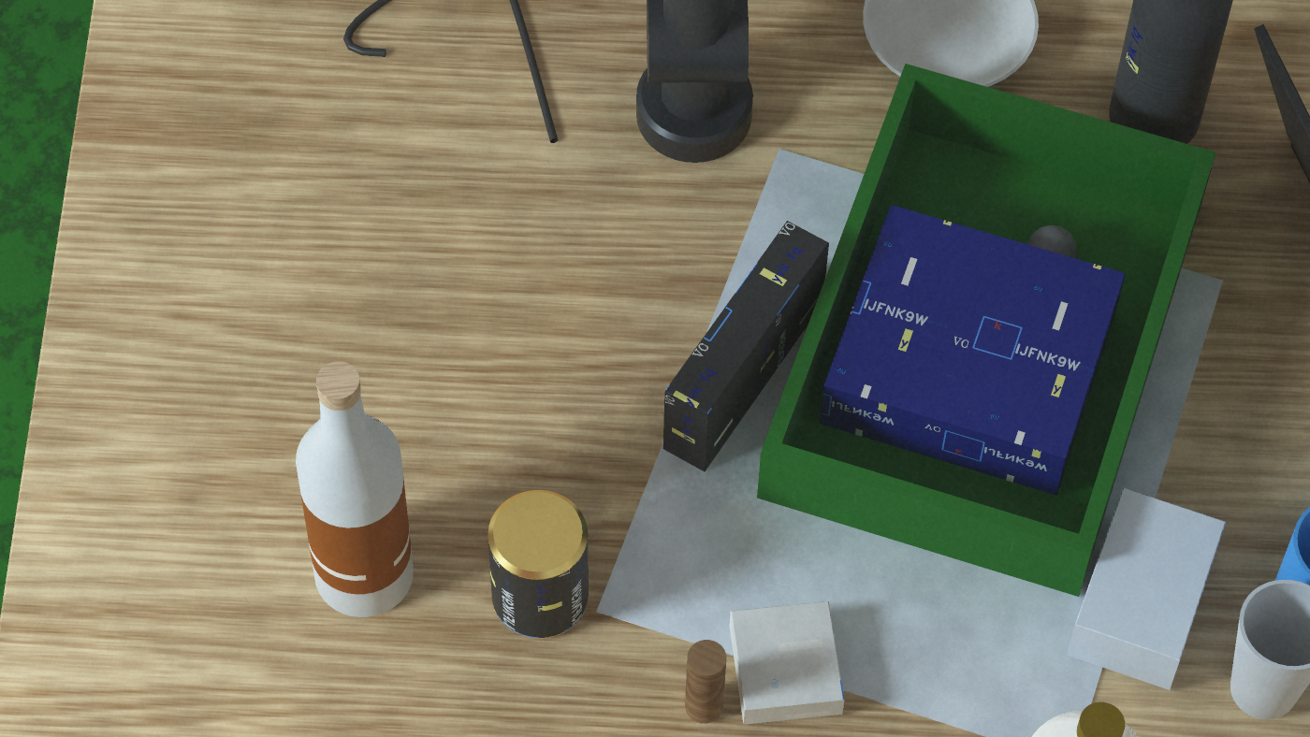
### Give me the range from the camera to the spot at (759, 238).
2.82 m.

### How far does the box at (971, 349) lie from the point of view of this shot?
2.70 m.

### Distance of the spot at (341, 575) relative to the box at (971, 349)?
0.52 m.

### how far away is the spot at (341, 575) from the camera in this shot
2.59 m.

